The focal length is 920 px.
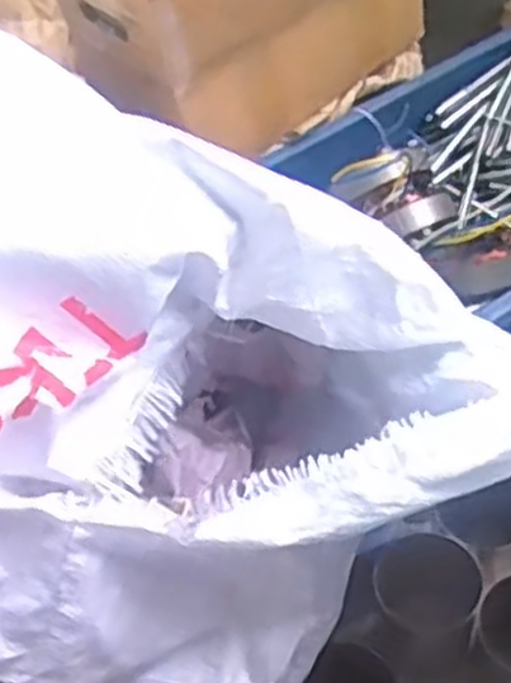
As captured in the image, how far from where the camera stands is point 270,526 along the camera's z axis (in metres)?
0.607

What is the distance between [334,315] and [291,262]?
60 millimetres

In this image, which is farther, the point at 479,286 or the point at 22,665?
the point at 479,286

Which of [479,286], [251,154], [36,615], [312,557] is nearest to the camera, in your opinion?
[36,615]

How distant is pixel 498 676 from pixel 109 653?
0.345m

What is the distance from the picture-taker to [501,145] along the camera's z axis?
0.972 meters

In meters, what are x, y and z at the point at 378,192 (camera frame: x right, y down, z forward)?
(0.115, -0.139, 0.866)

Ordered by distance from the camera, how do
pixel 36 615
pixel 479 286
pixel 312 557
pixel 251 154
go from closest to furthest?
pixel 36 615 → pixel 312 557 → pixel 479 286 → pixel 251 154

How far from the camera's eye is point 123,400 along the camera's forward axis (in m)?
0.657

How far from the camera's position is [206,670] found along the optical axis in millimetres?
668

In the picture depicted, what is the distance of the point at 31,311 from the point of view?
598 millimetres

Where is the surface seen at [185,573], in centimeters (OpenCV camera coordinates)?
(-4.9, 16.3, 64.6)

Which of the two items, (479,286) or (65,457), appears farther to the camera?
(479,286)

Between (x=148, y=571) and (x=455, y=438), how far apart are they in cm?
22.8

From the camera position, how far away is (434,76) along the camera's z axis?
3.279ft

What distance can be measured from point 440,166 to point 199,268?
42.5 cm

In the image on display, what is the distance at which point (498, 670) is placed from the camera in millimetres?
766

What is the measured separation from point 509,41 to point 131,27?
435 millimetres

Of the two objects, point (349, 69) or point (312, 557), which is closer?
point (312, 557)

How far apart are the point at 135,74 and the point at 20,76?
145 mm

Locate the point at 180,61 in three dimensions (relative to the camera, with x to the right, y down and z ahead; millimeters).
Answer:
(-65, -243, 820)

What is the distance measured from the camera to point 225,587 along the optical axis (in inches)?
26.09

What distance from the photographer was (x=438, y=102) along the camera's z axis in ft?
3.255
